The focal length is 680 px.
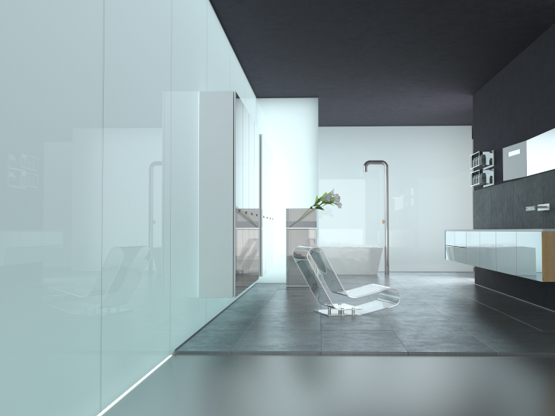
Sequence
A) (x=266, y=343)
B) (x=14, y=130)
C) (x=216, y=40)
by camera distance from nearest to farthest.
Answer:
(x=14, y=130) < (x=266, y=343) < (x=216, y=40)

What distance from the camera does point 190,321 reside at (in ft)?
22.4

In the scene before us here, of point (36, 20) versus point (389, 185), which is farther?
point (389, 185)

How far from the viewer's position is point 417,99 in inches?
549

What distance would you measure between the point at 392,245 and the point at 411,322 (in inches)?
379

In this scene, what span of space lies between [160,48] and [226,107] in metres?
1.79

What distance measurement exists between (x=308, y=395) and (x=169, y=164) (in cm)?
242

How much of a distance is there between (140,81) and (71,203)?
164 cm

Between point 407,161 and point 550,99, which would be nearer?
point 550,99

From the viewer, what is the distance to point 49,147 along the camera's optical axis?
10.8 ft

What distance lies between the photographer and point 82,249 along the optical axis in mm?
3740

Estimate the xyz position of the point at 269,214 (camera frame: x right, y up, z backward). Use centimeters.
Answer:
(-14, -12, -1204)

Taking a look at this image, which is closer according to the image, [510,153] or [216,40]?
[216,40]

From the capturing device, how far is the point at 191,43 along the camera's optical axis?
22.6 feet

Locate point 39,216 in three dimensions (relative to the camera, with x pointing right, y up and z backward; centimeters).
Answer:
(-110, -4, -317)

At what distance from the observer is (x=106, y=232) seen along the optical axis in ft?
13.6

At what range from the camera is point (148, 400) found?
4.37m

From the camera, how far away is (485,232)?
31.1 feet

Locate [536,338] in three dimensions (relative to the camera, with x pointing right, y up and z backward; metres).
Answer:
(2.56, -1.29, -6.61)

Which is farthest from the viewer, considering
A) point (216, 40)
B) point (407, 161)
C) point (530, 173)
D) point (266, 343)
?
point (407, 161)

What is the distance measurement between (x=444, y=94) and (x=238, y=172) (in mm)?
7252

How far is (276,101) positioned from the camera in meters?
13.8

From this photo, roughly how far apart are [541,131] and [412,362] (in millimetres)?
5098
